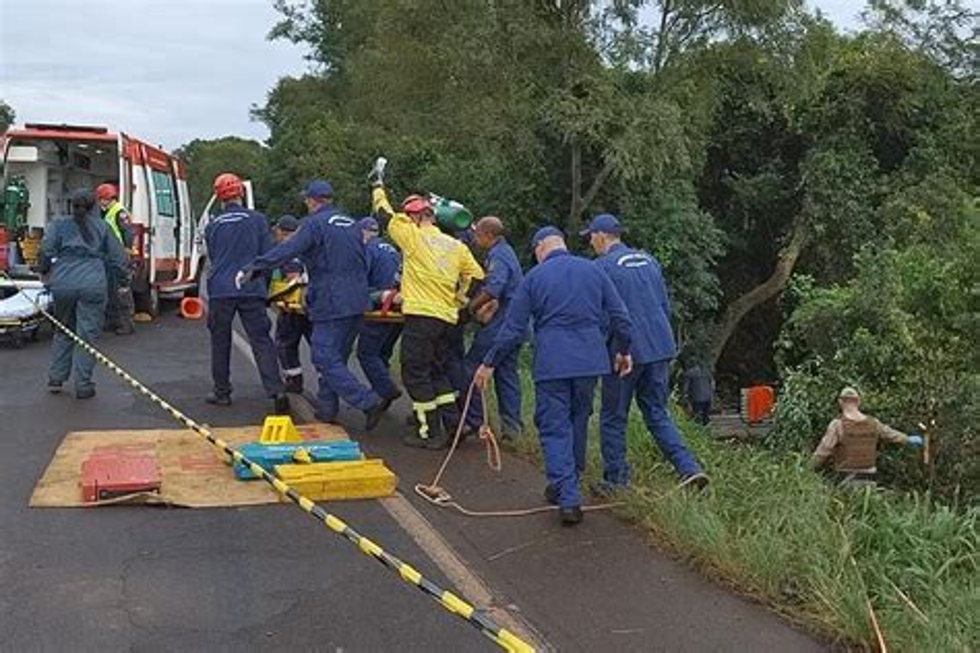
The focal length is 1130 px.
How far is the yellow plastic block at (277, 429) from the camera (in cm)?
775.8
